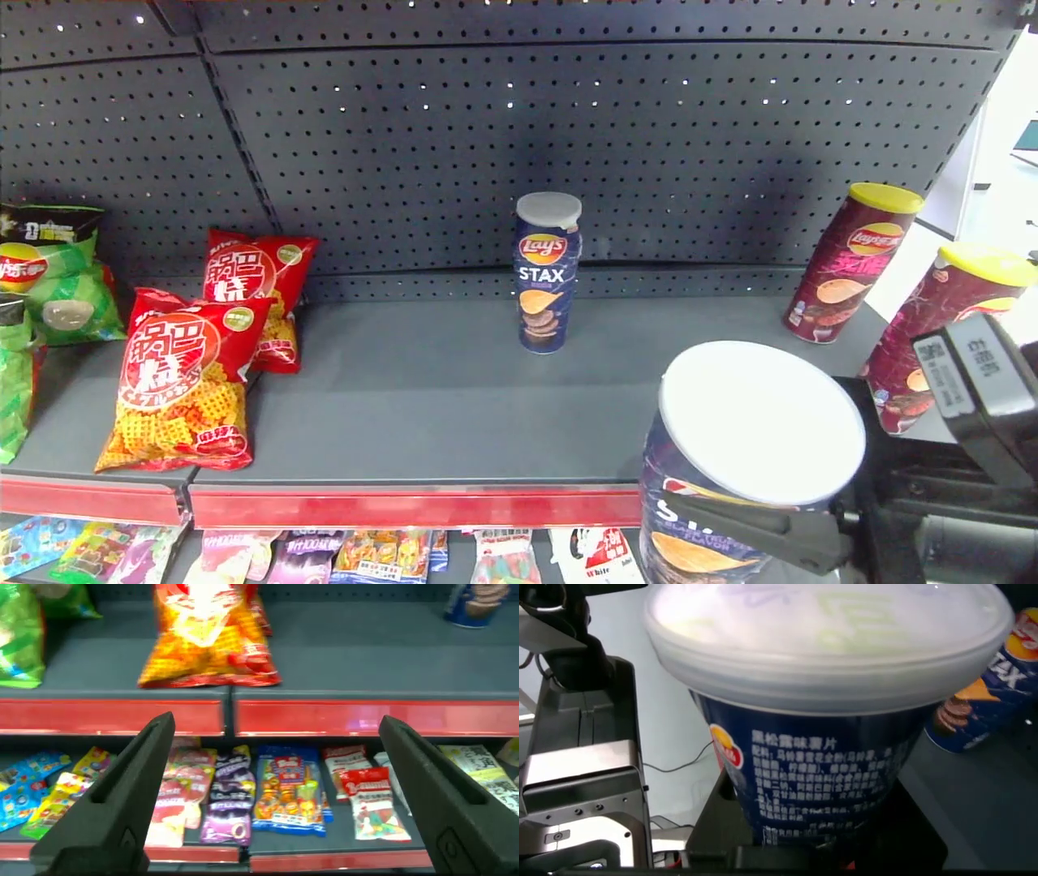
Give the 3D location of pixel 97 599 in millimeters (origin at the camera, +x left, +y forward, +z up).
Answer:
(292, 486, 246)

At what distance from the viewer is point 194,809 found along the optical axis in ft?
1.982

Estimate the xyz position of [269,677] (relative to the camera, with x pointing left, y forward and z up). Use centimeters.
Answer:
(-1.3, 29.6, 6.3)

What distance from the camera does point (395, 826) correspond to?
23.10 inches

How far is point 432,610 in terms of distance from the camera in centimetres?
46.0

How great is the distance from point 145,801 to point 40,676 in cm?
32.0

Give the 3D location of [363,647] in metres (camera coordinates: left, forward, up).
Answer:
(-0.144, 0.363, 0.118)

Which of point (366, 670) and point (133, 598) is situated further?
point (133, 598)

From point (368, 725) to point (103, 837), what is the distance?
276 millimetres

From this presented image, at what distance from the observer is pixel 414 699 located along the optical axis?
0.283m

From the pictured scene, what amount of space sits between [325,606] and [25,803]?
78.6cm

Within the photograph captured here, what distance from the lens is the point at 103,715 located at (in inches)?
11.57

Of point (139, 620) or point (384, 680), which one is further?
point (139, 620)

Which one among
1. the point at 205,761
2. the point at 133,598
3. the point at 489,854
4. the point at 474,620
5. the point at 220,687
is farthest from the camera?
the point at 205,761

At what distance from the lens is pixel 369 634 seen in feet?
1.287

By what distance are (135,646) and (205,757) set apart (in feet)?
1.242

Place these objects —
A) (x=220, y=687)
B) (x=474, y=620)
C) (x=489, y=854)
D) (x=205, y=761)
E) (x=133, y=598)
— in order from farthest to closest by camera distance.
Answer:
(x=205, y=761)
(x=133, y=598)
(x=474, y=620)
(x=220, y=687)
(x=489, y=854)

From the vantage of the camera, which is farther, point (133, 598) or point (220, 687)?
point (133, 598)

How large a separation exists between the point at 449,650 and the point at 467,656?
0.074ft

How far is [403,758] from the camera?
106mm

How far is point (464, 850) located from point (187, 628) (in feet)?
0.867

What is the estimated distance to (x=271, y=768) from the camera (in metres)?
0.660

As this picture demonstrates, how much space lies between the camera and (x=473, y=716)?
28.5 cm
